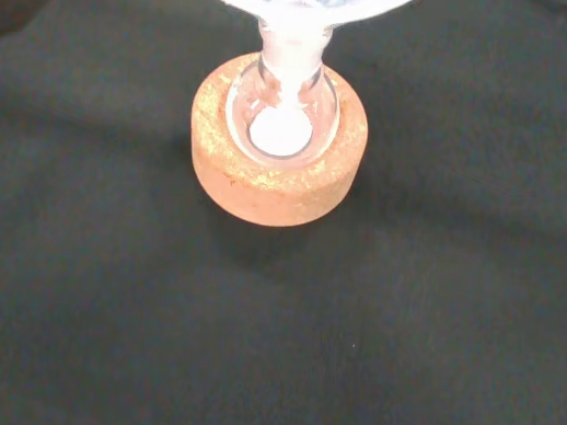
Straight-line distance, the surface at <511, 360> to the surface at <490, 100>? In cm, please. About 14.4 cm apart.
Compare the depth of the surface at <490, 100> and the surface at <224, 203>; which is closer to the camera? The surface at <224, 203> is in front.
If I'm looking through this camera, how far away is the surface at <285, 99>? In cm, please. About 27.5 cm.
